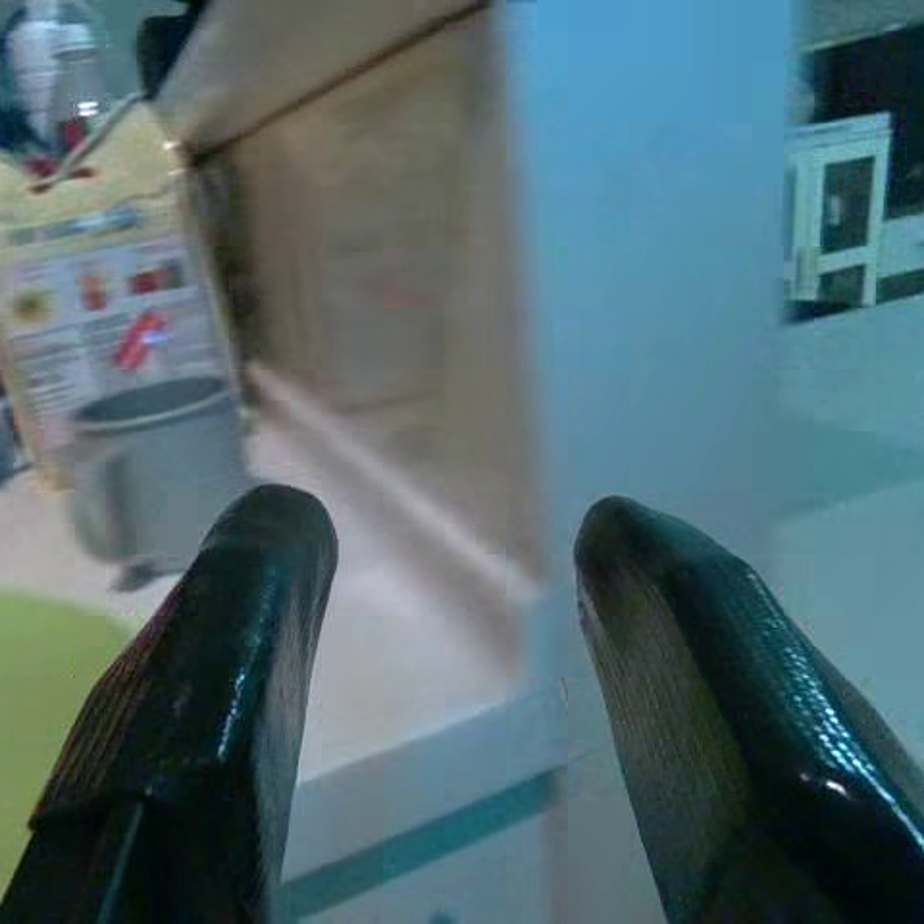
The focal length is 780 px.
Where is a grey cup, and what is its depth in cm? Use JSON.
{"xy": [162, 462], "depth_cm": 35.9}
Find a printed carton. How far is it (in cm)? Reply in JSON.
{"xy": [76, 289], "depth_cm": 49.3}
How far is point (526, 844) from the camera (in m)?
0.30
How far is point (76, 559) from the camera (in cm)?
41.4
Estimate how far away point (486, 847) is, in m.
0.29
